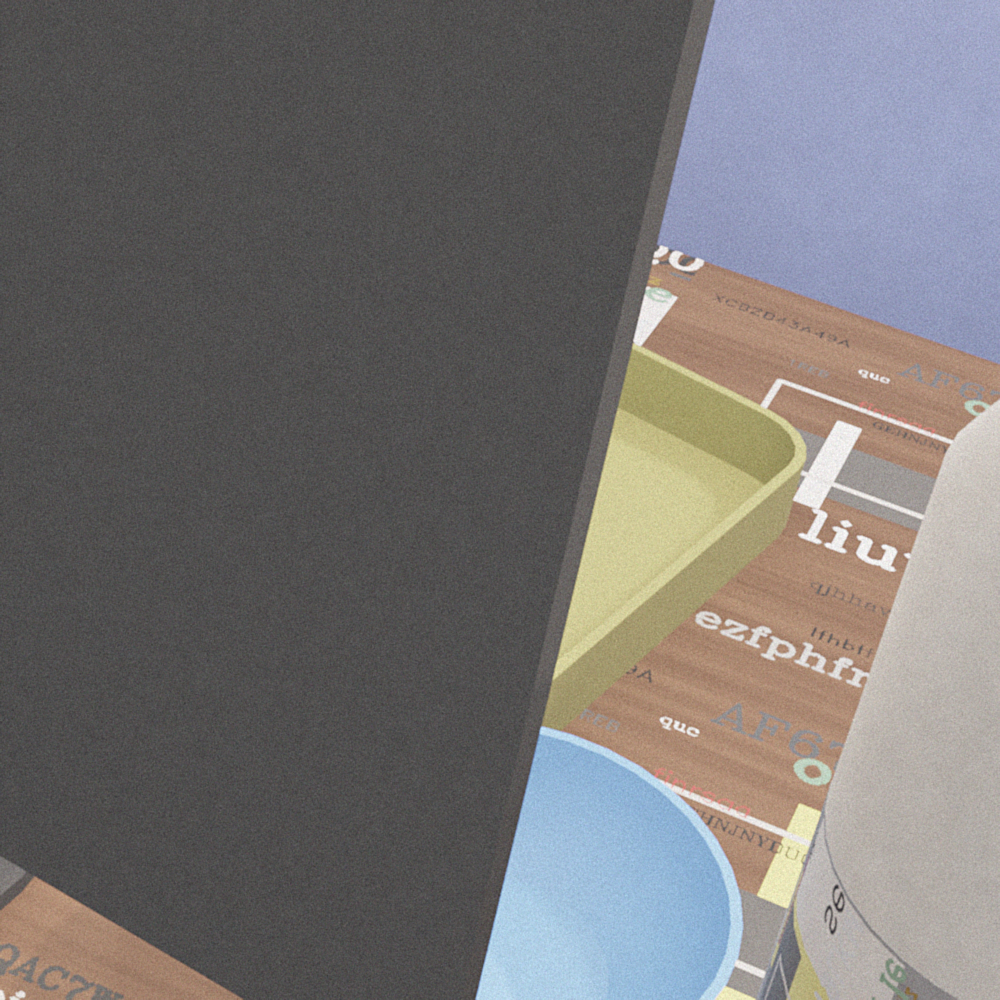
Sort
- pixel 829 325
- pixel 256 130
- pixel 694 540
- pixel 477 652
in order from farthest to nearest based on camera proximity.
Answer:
pixel 829 325, pixel 694 540, pixel 477 652, pixel 256 130

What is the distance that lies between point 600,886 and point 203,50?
0.320 m

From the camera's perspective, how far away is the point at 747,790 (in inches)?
25.72

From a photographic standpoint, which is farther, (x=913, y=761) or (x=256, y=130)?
(x=913, y=761)

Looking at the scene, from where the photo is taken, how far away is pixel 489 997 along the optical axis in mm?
566

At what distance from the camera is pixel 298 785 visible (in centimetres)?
40.1

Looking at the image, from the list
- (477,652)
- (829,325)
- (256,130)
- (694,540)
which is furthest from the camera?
(829,325)

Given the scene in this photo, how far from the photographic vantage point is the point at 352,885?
40.6 centimetres

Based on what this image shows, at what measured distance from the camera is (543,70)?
12.16 inches

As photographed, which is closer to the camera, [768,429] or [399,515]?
[399,515]

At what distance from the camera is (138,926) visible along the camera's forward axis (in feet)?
1.458

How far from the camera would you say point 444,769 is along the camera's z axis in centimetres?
38.0

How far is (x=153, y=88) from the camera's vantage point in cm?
34.6

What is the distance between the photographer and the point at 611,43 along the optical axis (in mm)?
302

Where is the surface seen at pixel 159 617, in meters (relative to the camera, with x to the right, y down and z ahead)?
(-0.061, 0.021, 0.400)

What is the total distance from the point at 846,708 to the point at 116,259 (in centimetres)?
38.3

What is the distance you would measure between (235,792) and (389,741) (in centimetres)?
4.2

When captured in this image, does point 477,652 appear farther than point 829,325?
No

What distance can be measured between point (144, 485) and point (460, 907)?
0.093 metres

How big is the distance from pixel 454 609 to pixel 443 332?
0.164 ft

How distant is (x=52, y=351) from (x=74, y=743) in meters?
0.086

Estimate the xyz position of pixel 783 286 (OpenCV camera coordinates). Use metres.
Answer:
(0.148, -0.111, 1.153)

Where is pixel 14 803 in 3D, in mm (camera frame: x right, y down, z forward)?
(-98, 61, 447)
